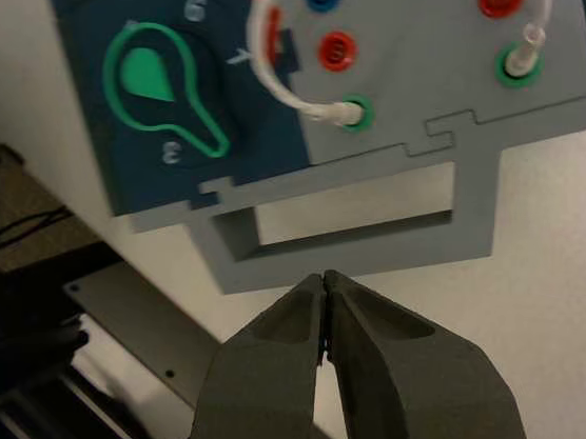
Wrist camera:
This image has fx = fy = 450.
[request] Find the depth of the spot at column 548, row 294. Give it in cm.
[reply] 23.4
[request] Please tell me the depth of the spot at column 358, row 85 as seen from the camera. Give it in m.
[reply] 0.158
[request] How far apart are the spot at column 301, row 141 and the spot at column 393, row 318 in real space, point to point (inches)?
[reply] 3.6
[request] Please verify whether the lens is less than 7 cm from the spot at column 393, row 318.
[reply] No
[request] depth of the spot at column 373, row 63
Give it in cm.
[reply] 15.5
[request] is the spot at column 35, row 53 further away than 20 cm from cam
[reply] Yes
